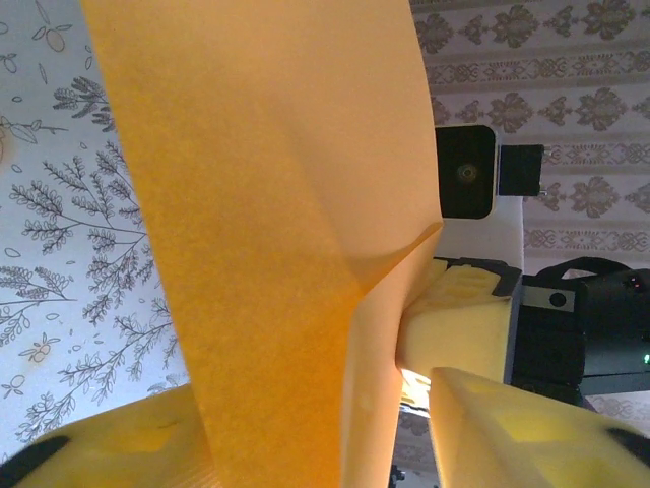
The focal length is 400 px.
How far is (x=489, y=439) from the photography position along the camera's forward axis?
0.200 feet

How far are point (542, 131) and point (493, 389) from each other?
0.680m

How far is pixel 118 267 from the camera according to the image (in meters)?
0.230

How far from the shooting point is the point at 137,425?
7.1 cm

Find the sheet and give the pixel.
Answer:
[274, 203]

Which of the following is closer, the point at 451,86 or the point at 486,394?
the point at 486,394

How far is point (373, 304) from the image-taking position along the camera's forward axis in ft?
0.313

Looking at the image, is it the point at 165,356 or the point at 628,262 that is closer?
the point at 165,356

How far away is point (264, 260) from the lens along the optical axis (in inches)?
3.01

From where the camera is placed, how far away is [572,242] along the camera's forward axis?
63.7cm

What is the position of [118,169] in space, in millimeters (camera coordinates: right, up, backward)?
(-122, 44, -227)

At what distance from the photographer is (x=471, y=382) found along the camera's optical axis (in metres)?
0.081

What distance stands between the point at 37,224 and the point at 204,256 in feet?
0.529

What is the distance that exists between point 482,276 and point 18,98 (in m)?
0.207

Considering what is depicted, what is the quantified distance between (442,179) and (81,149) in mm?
181

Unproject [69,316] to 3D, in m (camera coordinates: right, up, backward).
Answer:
(-0.133, -0.037, -0.201)

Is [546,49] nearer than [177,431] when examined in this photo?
No

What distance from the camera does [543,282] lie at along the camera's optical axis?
0.563 ft
